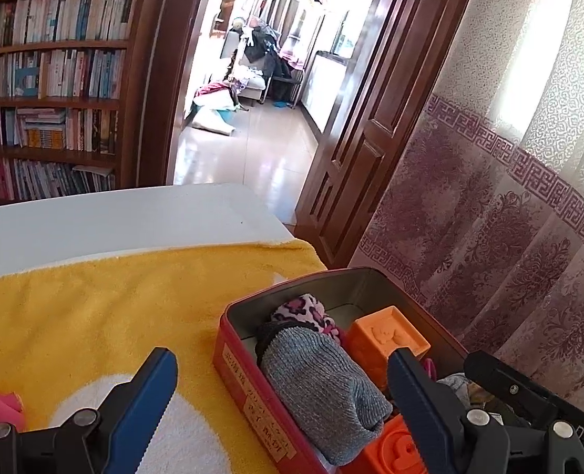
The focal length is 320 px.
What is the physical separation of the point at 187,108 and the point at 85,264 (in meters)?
2.773

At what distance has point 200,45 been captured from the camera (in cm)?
234.0

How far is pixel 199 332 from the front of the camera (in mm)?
267

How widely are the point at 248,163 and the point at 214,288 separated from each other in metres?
2.244

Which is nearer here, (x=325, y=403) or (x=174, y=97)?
(x=325, y=403)

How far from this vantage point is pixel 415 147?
706 mm

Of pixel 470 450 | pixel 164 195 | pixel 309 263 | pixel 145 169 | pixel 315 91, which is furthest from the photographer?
pixel 315 91

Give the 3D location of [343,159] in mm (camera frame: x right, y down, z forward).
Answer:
(216, -326, 1320)

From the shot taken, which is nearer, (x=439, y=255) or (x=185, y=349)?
(x=185, y=349)

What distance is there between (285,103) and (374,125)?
367.6 centimetres

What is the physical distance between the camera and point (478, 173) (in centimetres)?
62.2

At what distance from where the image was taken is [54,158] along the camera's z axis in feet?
3.727

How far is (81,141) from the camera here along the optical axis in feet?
3.820

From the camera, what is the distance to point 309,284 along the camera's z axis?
290 millimetres

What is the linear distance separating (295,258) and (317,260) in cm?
3.1

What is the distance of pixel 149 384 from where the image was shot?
0.085 metres

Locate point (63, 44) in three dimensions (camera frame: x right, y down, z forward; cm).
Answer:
(-89.1, -80.0, 88.0)

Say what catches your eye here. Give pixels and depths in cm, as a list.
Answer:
- leopard-print sock roll (303, 312): 25.5 cm
- open doorway (261, 52): 385.2 cm
- red tin box (256, 412): 19.5 cm
- yellow towel (67, 315): 23.3 cm
- bookshelf (30, 94): 97.0 cm
- white table (67, 220): 34.2 cm
